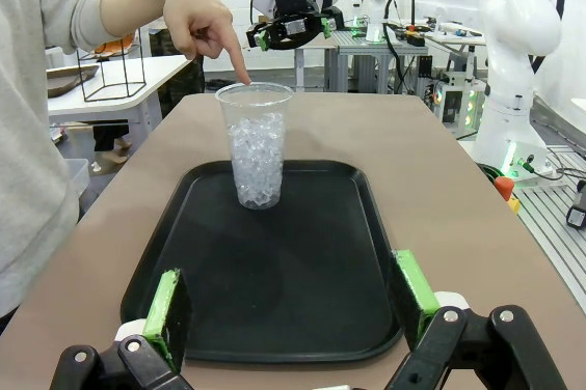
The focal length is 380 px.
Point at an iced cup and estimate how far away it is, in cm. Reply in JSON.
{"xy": [255, 107], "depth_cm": 40.8}
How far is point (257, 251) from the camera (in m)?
0.407
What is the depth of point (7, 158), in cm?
36.6
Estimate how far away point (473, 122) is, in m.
2.641
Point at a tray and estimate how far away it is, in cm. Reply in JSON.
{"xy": [287, 280], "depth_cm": 36.6}
